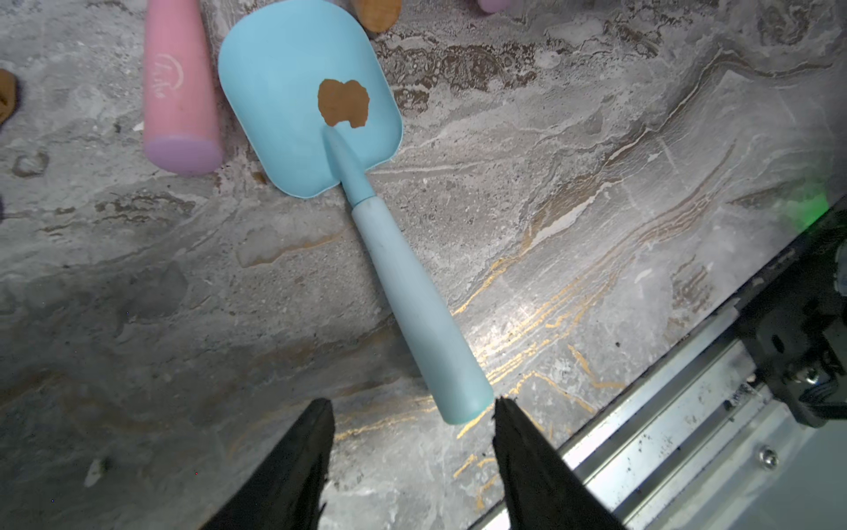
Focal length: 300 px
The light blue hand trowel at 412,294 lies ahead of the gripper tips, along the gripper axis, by 2in.
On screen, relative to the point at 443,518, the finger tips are higher.
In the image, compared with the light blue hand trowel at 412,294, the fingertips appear lower.
